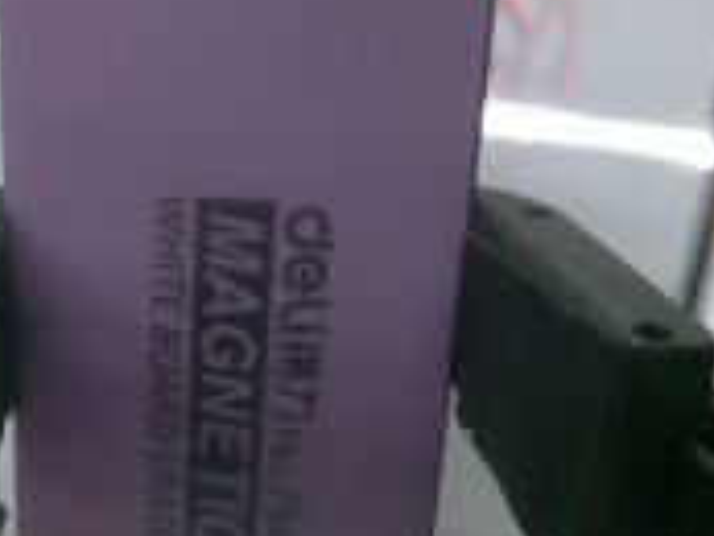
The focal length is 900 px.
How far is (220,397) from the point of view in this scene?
8.9 centimetres

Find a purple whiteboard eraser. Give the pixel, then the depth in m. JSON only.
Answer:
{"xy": [237, 278], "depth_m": 0.086}

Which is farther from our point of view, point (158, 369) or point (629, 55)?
point (629, 55)

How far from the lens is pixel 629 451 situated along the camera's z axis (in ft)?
0.247

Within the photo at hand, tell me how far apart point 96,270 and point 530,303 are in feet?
0.130

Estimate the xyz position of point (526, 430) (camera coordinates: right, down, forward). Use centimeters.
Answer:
(1.4, 1.4, 8.5)

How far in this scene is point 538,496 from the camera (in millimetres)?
84

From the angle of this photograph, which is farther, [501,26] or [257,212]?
[501,26]

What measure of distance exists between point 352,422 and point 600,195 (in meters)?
0.098

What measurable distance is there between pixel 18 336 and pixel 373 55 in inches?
1.72

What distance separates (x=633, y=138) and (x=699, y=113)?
0.012 m

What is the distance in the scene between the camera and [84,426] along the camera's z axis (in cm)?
8.8

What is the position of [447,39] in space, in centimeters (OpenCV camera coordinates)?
(0.8, -2.1, 8.4)

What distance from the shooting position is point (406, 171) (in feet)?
0.286

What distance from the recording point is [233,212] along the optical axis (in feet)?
0.279

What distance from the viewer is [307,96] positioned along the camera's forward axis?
8.4 centimetres

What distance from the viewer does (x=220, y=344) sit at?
0.088 m
